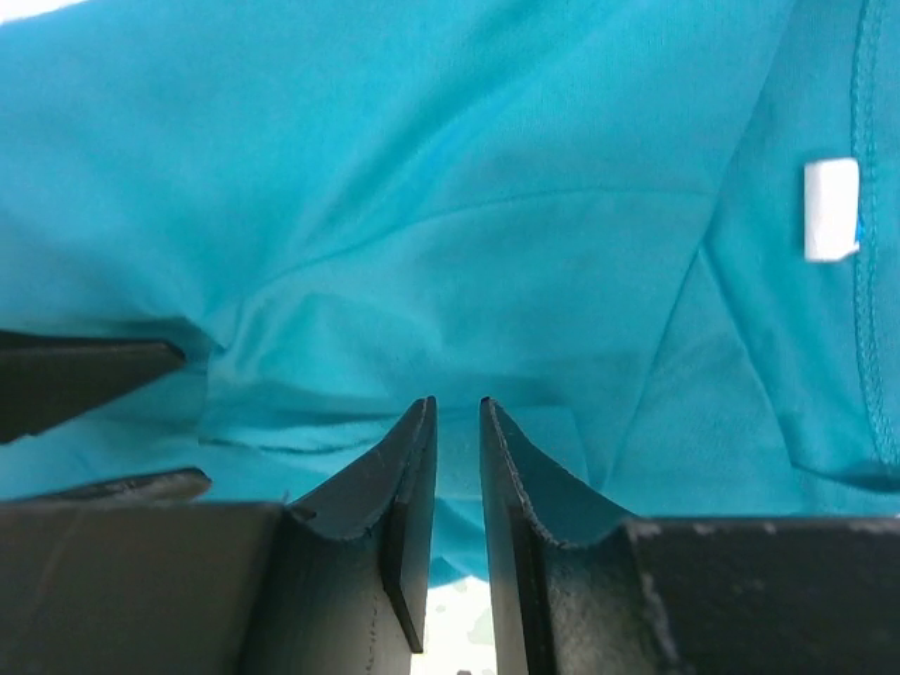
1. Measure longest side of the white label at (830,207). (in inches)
1.0
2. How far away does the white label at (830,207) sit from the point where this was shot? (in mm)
142
